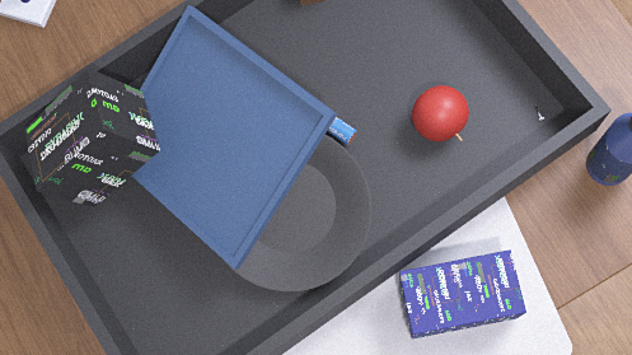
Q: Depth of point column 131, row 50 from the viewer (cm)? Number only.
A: 99.8
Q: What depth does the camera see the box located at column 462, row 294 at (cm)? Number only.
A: 89.0
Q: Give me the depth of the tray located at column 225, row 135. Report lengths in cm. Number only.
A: 93.7
